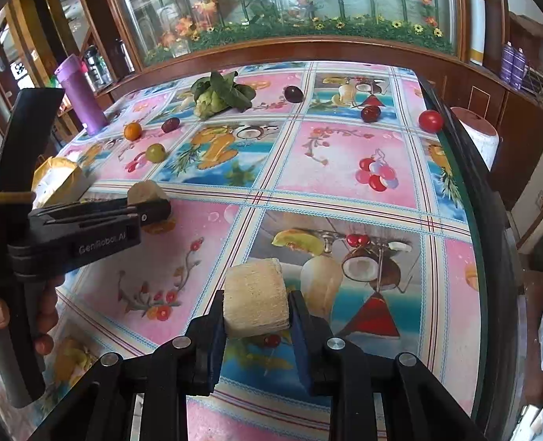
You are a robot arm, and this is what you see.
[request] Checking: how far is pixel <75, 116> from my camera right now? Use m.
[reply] ~1.49 meters.
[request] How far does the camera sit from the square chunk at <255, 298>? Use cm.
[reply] ~10 centimeters.
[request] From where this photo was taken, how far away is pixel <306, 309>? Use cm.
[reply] ~10 centimeters.
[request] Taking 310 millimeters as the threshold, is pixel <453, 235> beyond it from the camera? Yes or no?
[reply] No.
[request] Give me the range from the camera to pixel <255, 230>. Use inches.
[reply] ~7 inches.
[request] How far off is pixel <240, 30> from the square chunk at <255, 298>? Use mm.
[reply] ~1316 millimeters.
